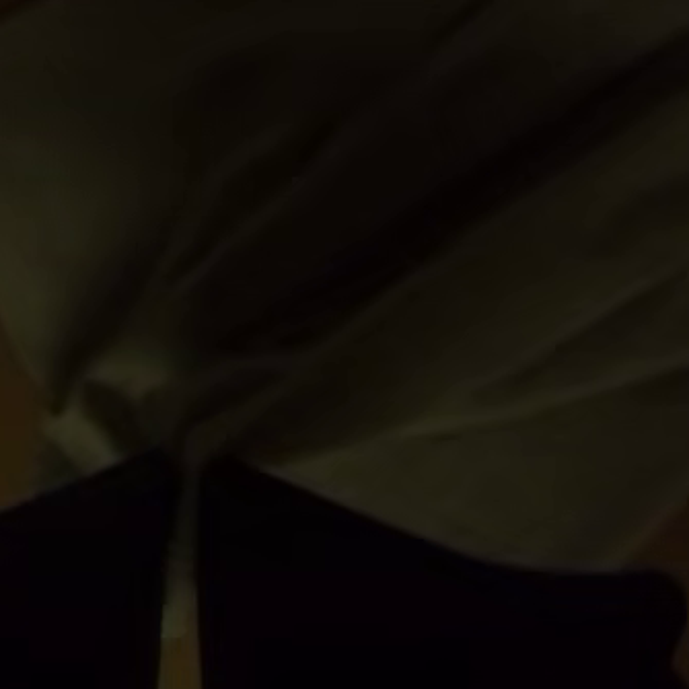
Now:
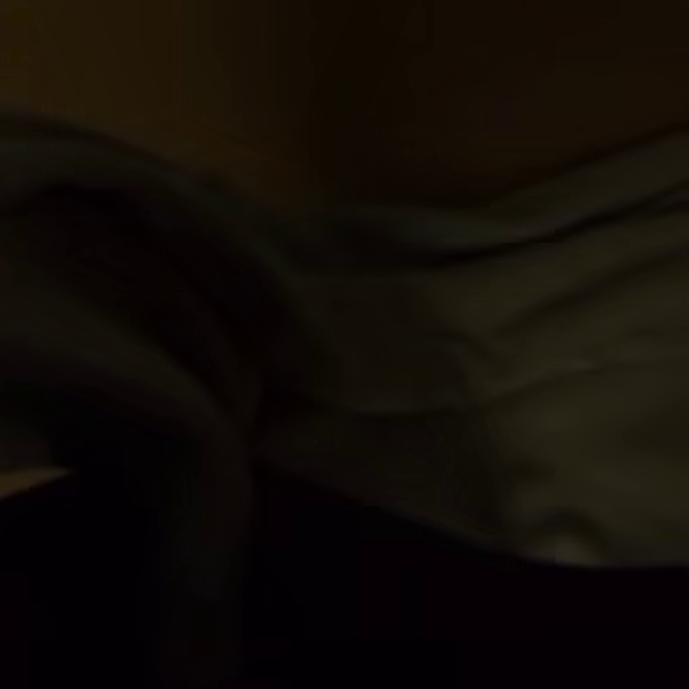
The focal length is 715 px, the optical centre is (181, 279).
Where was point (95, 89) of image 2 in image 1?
out of view
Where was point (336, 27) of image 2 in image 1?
out of view
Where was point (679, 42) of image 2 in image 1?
out of view
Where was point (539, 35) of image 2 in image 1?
out of view
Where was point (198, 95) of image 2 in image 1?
out of view
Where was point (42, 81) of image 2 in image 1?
out of view
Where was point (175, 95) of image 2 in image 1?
out of view
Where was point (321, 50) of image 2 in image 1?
out of view
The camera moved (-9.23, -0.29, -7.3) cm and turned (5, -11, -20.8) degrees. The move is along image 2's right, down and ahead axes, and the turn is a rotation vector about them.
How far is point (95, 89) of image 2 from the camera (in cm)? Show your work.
Match in image 1: out of view, so can't triangulate
Depth: about 30.2 cm
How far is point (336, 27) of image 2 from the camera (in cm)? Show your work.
Match in image 1: out of view, so can't triangulate
Depth: about 29.1 cm
